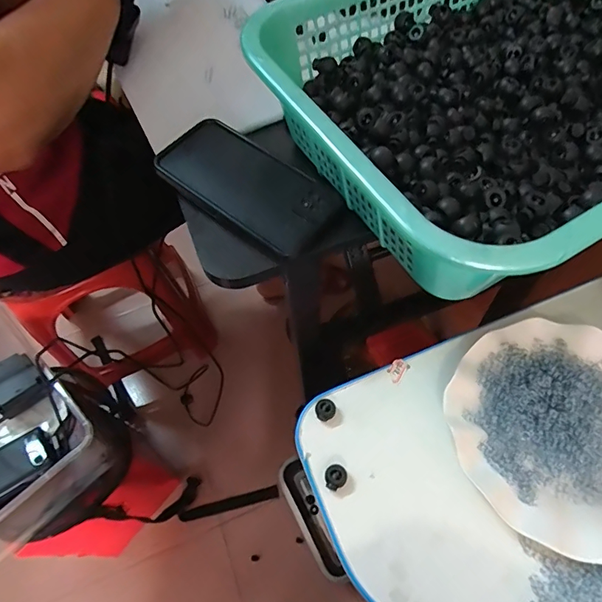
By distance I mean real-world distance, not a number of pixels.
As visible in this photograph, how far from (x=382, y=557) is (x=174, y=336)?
2.602ft

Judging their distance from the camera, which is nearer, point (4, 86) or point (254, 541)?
point (4, 86)

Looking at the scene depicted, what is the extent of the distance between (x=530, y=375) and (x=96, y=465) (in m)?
0.62

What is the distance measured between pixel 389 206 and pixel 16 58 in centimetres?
33.4

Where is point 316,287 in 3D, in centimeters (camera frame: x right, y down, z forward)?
(1.8, -1.6, 53.1)

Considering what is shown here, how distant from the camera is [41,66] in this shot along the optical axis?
1.223 ft

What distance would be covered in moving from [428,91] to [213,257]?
0.752 ft

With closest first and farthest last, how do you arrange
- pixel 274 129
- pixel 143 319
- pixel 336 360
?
pixel 274 129 → pixel 336 360 → pixel 143 319

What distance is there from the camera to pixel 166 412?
43.58 inches

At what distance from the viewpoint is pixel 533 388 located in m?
0.36

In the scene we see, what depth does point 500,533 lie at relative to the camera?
33.3cm

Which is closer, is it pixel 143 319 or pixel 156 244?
pixel 156 244

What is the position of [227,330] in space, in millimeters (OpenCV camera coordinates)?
(-207, 82, 1238)

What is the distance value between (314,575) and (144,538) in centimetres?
36.2

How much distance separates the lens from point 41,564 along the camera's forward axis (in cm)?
86.7

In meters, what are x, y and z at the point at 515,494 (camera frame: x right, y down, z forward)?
(0.162, 0.147, 0.333)

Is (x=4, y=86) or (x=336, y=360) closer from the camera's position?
(x=4, y=86)

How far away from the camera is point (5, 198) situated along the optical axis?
1.818 feet

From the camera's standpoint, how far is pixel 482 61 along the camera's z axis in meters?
0.39

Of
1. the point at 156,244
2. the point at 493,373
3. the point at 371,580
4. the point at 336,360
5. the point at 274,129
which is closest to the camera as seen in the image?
the point at 371,580

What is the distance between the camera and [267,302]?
1204 mm

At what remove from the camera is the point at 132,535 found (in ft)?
3.02

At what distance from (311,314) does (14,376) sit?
516mm
